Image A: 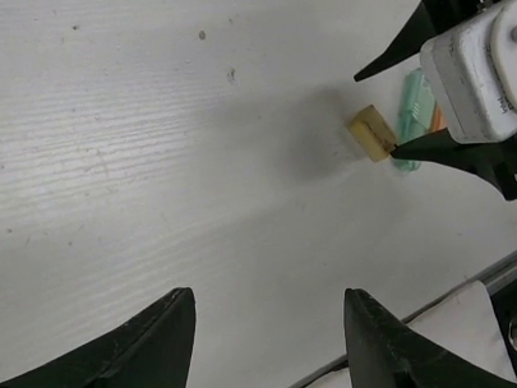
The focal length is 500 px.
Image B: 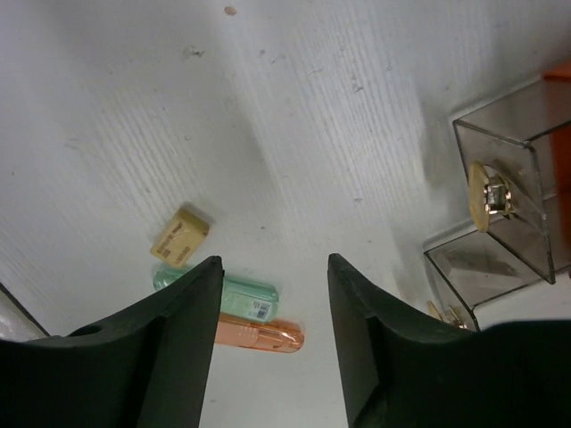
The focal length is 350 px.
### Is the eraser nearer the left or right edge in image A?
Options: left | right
right

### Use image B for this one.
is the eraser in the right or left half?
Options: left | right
left

